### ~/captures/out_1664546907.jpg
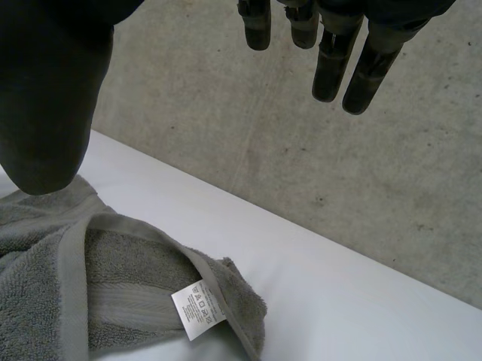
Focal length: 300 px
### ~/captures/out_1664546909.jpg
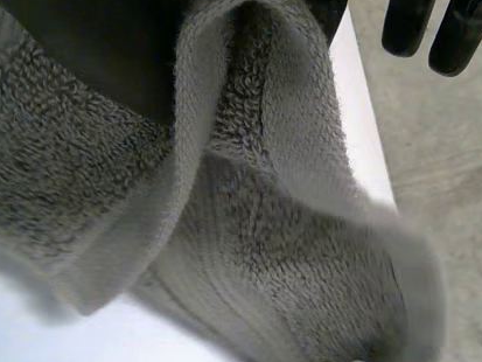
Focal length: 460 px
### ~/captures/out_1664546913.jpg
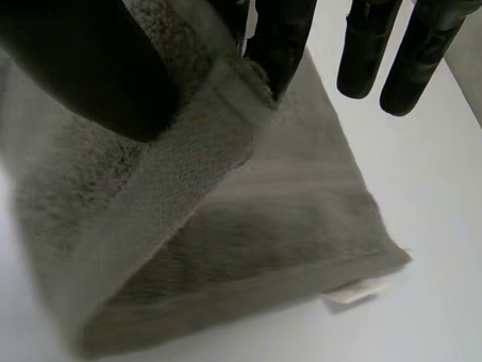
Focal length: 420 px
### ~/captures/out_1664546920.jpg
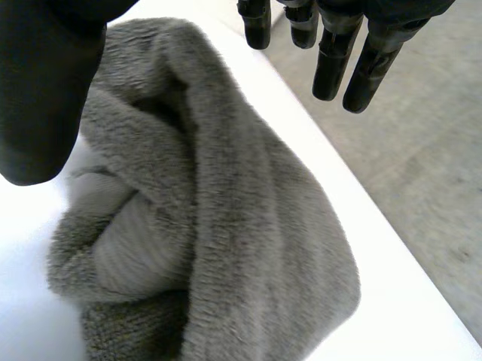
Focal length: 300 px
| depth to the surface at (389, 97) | 662 mm |
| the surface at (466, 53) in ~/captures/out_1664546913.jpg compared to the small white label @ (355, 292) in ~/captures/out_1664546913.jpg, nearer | The small white label @ (355, 292) in ~/captures/out_1664546913.jpg |
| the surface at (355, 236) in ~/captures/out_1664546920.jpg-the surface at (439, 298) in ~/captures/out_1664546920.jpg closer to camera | The surface at (355, 236) in ~/captures/out_1664546920.jpg |
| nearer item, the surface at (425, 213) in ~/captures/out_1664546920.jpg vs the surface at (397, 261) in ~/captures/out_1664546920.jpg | The surface at (397, 261) in ~/captures/out_1664546920.jpg |
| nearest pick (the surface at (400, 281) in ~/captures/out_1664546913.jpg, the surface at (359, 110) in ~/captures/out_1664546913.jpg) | The surface at (400, 281) in ~/captures/out_1664546913.jpg |
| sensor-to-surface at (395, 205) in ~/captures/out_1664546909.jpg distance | 627 mm |
